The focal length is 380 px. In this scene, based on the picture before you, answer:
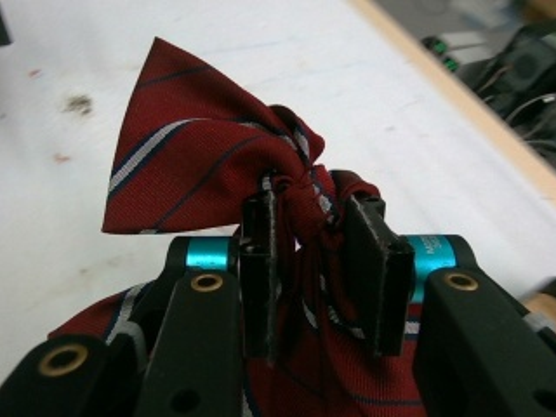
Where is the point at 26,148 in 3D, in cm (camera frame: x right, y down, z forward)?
(-17.6, -4.2, 25.9)

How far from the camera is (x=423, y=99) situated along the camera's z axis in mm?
383

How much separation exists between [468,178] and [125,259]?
282 mm

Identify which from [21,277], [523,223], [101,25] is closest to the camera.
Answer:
[21,277]

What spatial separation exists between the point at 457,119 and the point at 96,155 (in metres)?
0.331

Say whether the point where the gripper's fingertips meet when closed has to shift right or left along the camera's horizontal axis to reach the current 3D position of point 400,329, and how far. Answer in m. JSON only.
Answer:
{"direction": "right", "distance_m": 0.019}

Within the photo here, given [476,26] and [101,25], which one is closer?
[101,25]

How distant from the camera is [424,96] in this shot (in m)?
0.388

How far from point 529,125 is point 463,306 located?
1.741 meters

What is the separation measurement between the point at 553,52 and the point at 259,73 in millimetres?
1281

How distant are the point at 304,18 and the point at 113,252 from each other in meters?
0.344

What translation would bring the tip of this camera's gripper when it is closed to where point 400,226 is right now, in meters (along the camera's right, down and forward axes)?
(0.084, 0.007, 0.171)

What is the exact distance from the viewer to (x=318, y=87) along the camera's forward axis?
36.2 centimetres

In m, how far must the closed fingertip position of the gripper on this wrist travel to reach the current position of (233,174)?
0.030

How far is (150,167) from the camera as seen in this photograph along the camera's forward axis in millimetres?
90

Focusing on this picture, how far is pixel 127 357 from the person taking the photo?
60 millimetres

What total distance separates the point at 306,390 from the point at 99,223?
0.194 metres

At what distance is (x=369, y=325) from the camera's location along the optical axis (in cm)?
8.3

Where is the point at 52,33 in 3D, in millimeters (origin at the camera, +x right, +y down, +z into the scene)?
(-203, -157, 333)

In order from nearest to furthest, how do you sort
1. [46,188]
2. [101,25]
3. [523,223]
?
[46,188] < [523,223] < [101,25]

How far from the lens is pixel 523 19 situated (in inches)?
83.04

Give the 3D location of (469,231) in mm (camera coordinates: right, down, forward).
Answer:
(148, 18, 294)

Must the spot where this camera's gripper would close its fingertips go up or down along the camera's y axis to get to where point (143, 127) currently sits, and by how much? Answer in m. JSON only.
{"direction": "up", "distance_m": 0.026}

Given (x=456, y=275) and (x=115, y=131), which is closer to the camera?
(x=456, y=275)

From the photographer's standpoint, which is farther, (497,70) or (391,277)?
(497,70)

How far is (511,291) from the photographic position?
27.0 centimetres

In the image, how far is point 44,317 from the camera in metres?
0.200
